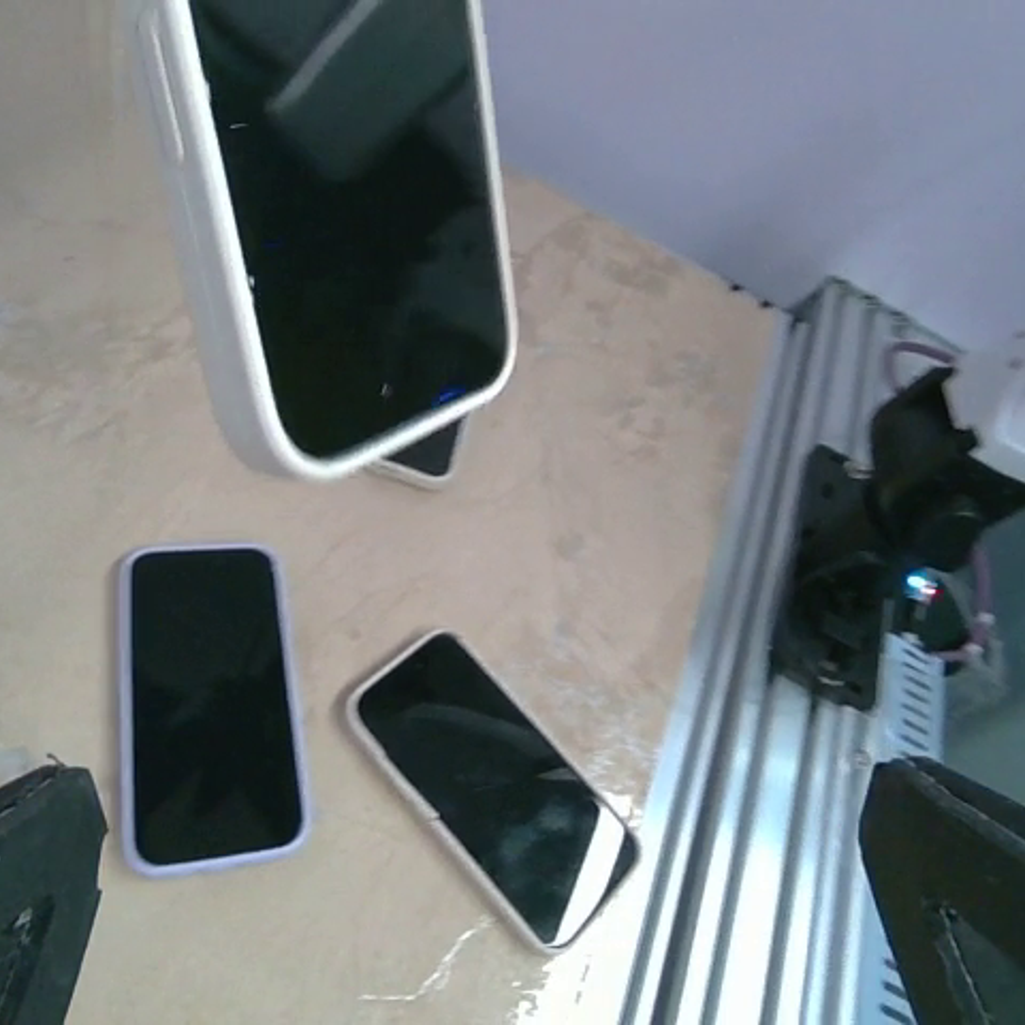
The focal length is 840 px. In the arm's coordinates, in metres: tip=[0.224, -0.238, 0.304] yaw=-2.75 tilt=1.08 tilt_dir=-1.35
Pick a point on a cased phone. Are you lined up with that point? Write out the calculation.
Cased phone: pixel (325, 127)
Going straight down, the gripper lands at: (262, 1012)
Error right in the image: about -0.030 m, ignoring height (the point only appears right of the landing spot because of the viewpoint)
Error up in the image: about 0.095 m
Image right, in the arm's axes = (cos(yaw), sin(yaw)) = (cos(-2.75), sin(-2.75)) = (-0.924, -0.382)
Image up, in the arm's axes = (-sin(yaw), cos(yaw)) = (0.382, -0.924)
Move = error right * image right + error up * image up = -0.030 * (-0.924, -0.382) + 0.095 * (0.382, -0.924) = (0.064, -0.076) m
Target = tip + move = (0.224, -0.238) + (0.064, -0.076) = (0.288, -0.314) m
Distance to move = sqrt(0.064^2 + (-0.076)^2) = 0.099 m
Lined up (within 0.02 m)? 0.099 >= 0.02, so no
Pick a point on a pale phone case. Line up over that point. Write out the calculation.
Pale phone case: pixel (174, 90)
Going straight down, the gripper lands at: (262, 1012)
Error right in the image: about -0.049 m
Error up in the image: about 0.078 m
Image right, in the arm's axes = (cos(yaw), sin(yaw)) = (cos(-2.75), sin(-2.75)) = (-0.924, -0.382)
Image up, in the arm's axes = (-sin(yaw), cos(yaw)) = (0.382, -0.924)
Move = error right * image right + error up * image up = -0.049 * (-0.924, -0.382) + 0.078 * (0.382, -0.924) = (0.075, -0.053) m
Target = tip + move = (0.224, -0.238) + (0.075, -0.053) = (0.299, -0.291) m
Distance to move = sqrt(0.075^2 + (-0.053)^2) = 0.092 m
Already lined up (within 0.02 m)? 0.092 >= 0.02, so no
